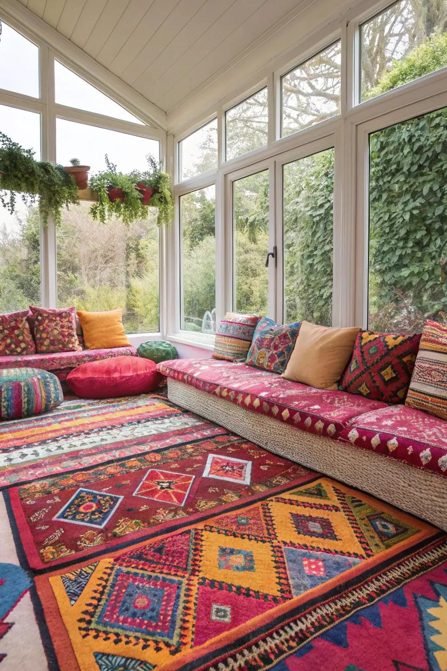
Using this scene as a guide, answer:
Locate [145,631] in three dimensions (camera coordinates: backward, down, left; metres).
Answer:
(-1.33, 0.88, 0.23)

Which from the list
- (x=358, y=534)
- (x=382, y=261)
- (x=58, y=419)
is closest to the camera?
(x=358, y=534)

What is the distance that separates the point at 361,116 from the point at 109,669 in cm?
330

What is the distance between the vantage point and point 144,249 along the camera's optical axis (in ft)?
18.3

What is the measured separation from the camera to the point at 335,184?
130 inches

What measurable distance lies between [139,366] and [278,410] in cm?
214

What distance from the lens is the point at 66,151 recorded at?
502 centimetres

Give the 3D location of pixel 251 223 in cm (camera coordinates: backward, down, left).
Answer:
(-433, -109, -28)

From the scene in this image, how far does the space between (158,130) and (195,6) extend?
1863 millimetres

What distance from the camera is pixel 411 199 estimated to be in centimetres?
279

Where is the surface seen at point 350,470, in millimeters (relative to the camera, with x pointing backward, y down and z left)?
(-2265, 691, -653)

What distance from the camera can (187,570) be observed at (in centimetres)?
163

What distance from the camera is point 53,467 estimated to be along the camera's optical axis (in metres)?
2.62

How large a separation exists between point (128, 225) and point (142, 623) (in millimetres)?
4592

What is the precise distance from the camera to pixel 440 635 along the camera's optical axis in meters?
1.29

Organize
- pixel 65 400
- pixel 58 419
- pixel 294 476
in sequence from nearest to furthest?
1. pixel 294 476
2. pixel 58 419
3. pixel 65 400

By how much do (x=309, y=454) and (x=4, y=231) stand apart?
386cm

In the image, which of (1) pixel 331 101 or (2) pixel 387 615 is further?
(1) pixel 331 101

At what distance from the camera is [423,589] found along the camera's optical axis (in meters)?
1.50

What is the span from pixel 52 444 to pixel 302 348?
1808 millimetres

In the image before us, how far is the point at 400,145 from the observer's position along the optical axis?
286cm

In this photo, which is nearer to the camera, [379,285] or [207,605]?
[207,605]
